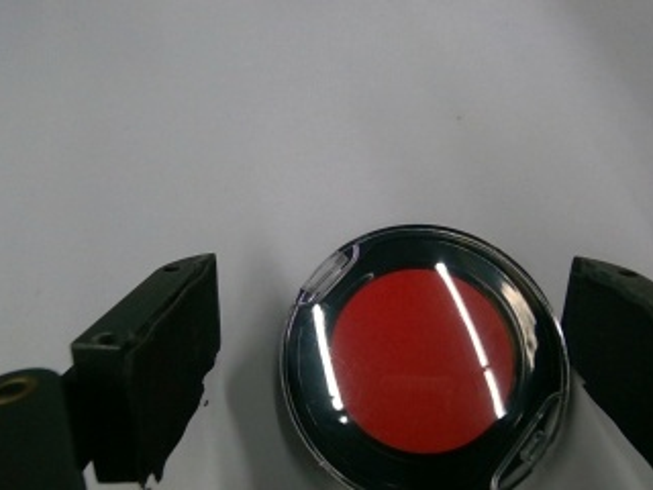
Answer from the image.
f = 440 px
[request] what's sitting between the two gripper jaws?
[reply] a round black case with a red centre
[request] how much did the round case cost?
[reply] can't tell from the photo
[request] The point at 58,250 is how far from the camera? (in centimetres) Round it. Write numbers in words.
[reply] thirteen centimetres
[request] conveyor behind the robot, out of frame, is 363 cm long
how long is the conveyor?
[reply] 363 cm
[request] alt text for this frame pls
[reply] A round black case with a clear lid and red centre sits on a pale surface between two dark gripper jaws.
